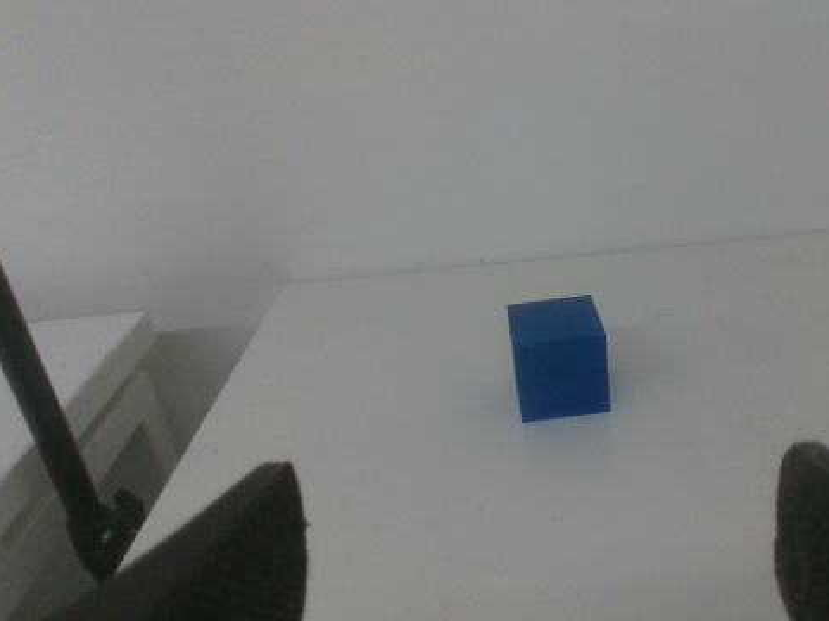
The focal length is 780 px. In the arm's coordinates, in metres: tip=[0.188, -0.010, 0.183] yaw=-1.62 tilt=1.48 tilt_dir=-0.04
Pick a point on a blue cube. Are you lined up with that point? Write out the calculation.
Blue cube: at (558, 359)
Where the gripper would land if lowered straight down: below the image
Offset right in the image ≈ 0.006 m
Offset up in the image ≈ 0.271 m
Image right, in the arm's axes = (cos(yaw), sin(yaw)) = (cos(-1.62), sin(-1.62)) = (-0.049, -0.999)
Image up, in the arm's axes = (-sin(yaw), cos(yaw)) = (0.999, -0.049)
Move = offset right × image right + offset up × image up = 0.006 × (-0.049, -0.999) + 0.271 × (0.999, -0.049) = (0.270, -0.019) m
Target = tip + move = (0.188, -0.010) + (0.270, -0.019) = (0.458, -0.029) m
Length of the move = √(0.270² + (-0.019)²) = 0.271 m
Lined up (within 0.02 m)? 0.271 ≥ 0.02, so no
